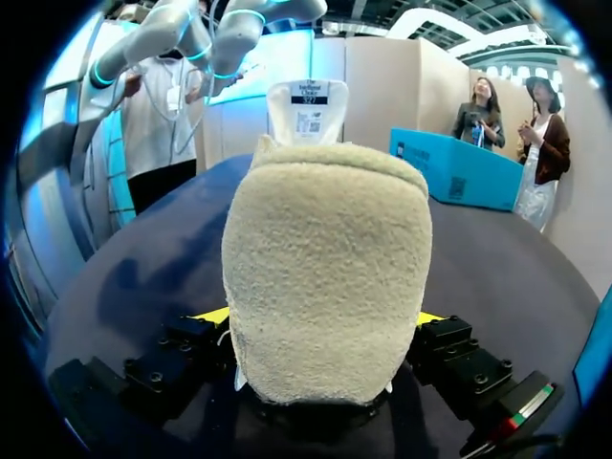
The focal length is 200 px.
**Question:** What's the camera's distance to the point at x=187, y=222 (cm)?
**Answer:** 26.9 cm

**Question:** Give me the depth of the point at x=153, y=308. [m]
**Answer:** 0.128 m

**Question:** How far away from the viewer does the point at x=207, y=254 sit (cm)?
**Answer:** 20.2 cm

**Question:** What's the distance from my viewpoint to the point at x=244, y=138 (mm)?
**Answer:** 1659 mm

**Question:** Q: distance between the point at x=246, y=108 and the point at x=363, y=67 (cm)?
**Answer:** 113.3 cm

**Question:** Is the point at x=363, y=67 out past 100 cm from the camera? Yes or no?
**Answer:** yes

